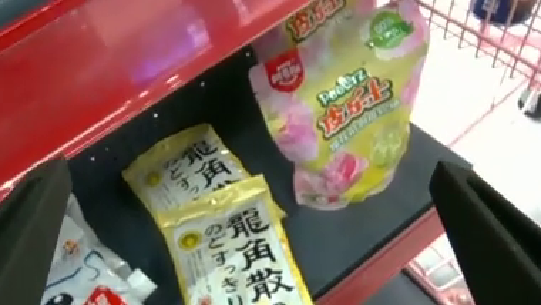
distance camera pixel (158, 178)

58 cm

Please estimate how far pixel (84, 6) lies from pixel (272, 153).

48 cm

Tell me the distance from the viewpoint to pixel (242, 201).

55 cm

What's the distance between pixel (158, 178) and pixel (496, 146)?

90 cm

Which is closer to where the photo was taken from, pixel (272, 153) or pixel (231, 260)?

Pixel (231, 260)

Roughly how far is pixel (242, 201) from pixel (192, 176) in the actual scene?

8 cm

